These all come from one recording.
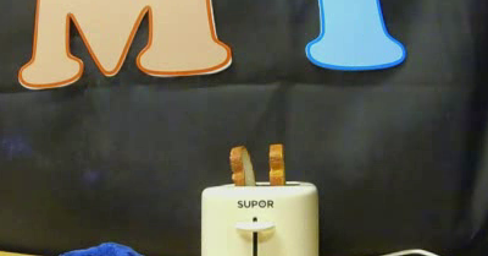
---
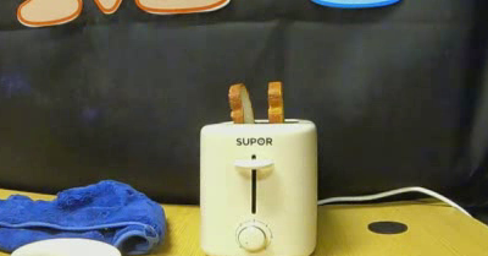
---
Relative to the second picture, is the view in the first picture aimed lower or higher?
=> higher
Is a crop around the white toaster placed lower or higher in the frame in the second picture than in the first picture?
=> higher
